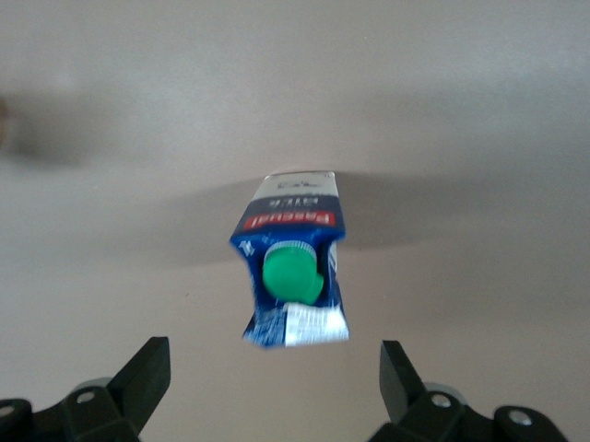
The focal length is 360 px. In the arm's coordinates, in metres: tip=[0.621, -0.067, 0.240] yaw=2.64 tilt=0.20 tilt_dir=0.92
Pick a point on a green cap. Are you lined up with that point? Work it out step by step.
Green cap: at (291, 280)
Where the gripper would land: (282, 307)
Error right in the image ≈ 0.006 m
Error up in the image ≈ 0.020 m
Image right, in the arm's axes = (cos(yaw), sin(yaw)) = (cos(2.64), sin(2.64)) = (-0.877, 0.481)
Image up, in the arm's axes = (-sin(yaw), cos(yaw)) = (-0.481, -0.877)
Move = error right × image right + error up × image up = 0.006 × (-0.877, 0.481) + 0.020 × (-0.481, -0.877) = (-0.015, -0.015) m
Goal = tip + move = (0.621, -0.067) + (-0.015, -0.015) = (0.606, -0.082) m
Distance to move = √((-0.015)² + (-0.015)²) = 0.021 m
Lined up (within 0.02 m)? 0.021 ≥ 0.02, so no
